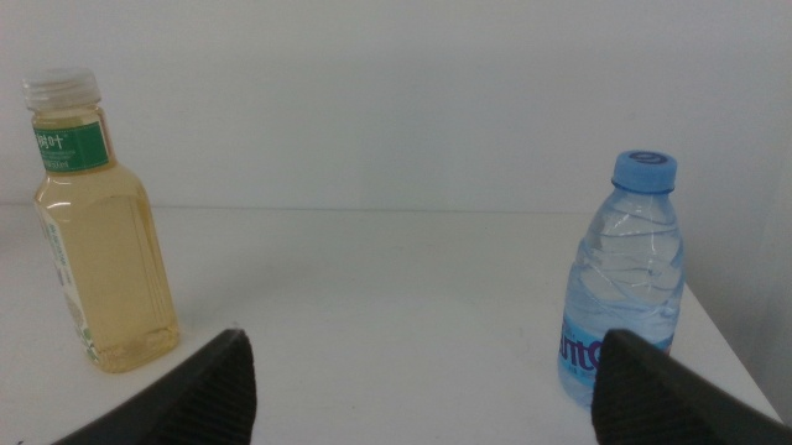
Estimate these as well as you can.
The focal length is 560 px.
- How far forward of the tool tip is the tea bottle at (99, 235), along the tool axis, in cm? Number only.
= 22.8
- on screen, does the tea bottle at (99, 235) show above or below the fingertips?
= above
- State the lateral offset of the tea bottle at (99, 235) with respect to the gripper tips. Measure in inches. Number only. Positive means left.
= 7.6
